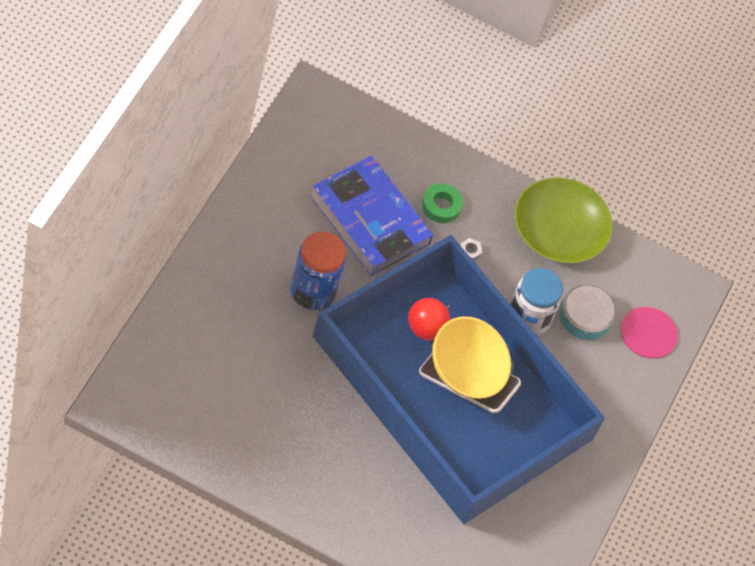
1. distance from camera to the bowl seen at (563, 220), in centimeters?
About 410 cm.
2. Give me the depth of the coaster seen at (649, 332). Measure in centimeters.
About 402 cm.
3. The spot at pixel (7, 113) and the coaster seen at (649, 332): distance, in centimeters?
About 162 cm.
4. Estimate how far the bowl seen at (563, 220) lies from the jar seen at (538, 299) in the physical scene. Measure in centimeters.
About 24 cm.
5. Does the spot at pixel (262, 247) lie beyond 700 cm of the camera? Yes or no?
No.
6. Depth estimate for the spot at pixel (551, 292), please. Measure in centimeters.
About 391 cm.
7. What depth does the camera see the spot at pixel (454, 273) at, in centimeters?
About 401 cm.
